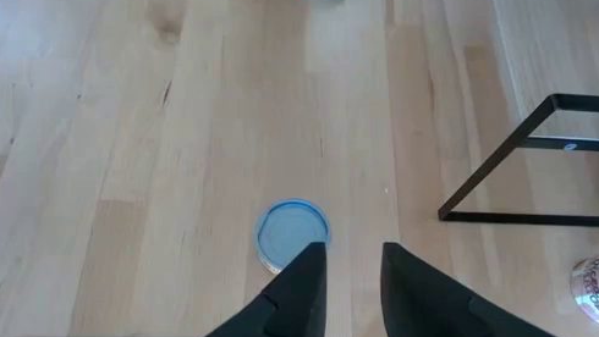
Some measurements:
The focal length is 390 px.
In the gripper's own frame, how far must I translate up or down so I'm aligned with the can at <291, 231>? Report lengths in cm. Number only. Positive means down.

8.9

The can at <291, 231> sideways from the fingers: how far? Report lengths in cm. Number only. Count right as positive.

-2.4

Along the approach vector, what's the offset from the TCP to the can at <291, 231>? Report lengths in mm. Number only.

210

